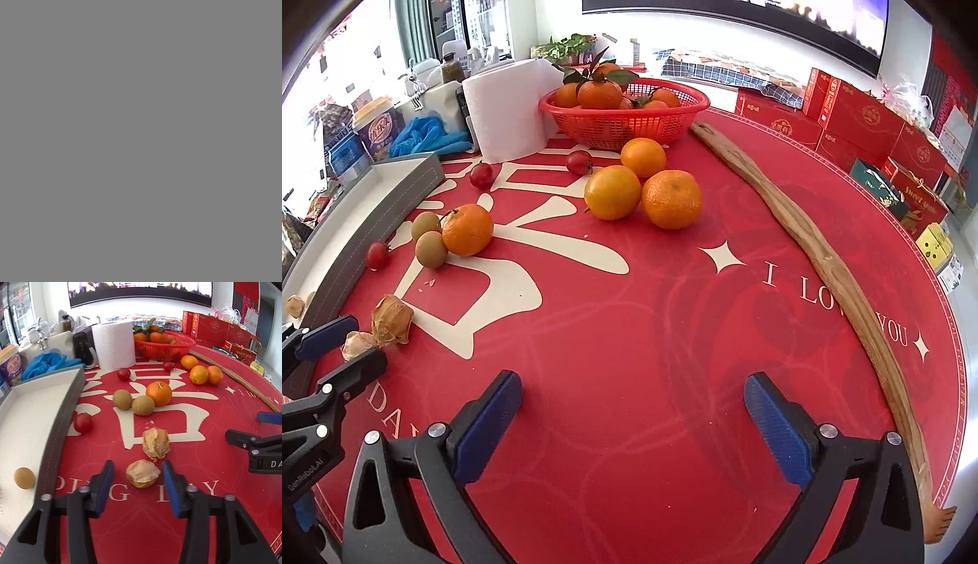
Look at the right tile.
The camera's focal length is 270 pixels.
What's the distance from my viewpoint to the paper towel roll at (506, 115)? 18.7 cm
Who's farther from the camera here, the spot at pixel (450, 279) or the spot at pixel (771, 108)? the spot at pixel (771, 108)
How far does the red basket at (626, 117) lie from the point of view of this shot? 17.4 cm
Let me know the depth of the round red table mat at (631, 329). 13.0 cm
is the spot at pixel (460, 213) nearer to camera compared to the spot at pixel (407, 238) yes
Check: the spot at pixel (574, 108) nearer than 10 cm to camera? no
